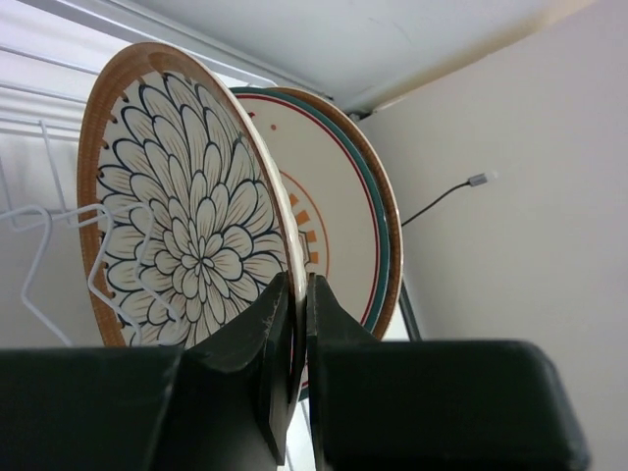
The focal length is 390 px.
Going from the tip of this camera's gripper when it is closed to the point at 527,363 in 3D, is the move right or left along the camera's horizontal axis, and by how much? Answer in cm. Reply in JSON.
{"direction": "right", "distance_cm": 2.5}

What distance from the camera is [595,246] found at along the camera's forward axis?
715mm

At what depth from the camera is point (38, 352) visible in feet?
0.11

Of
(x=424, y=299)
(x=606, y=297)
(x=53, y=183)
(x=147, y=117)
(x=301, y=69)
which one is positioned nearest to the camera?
(x=147, y=117)

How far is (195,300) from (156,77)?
10.6cm

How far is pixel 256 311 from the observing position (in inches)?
4.06

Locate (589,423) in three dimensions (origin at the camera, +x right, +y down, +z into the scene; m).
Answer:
(0.525, 0.363, 0.736)

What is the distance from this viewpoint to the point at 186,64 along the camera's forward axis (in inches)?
5.80

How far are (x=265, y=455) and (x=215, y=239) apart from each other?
4.58 inches

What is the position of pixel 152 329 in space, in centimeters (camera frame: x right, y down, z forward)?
(-9.4, 5.3, 21.8)

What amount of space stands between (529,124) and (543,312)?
37.9cm

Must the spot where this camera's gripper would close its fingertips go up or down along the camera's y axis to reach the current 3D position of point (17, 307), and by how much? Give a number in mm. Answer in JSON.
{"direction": "down", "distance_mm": 25}

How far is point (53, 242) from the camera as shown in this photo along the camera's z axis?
0.837ft

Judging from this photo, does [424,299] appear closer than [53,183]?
No

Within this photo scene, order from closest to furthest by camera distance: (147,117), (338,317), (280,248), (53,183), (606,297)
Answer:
(338,317) → (280,248) → (147,117) → (53,183) → (606,297)

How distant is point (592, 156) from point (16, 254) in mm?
859

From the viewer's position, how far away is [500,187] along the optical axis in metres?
0.80

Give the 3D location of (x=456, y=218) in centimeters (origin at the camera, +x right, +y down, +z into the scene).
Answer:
(30.7, -3.8, 84.7)

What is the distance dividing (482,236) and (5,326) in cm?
80.4

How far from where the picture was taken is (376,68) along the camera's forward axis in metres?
0.75

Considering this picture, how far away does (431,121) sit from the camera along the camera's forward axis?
2.835 feet

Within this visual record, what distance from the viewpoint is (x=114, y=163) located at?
0.21 meters

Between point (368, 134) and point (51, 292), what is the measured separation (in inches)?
31.90

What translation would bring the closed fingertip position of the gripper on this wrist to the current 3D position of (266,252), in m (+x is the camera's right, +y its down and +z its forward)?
(-0.015, -0.011, 0.014)

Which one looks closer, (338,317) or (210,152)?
(338,317)

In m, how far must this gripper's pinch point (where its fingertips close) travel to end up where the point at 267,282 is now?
0.02

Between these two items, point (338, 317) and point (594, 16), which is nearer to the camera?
point (338, 317)
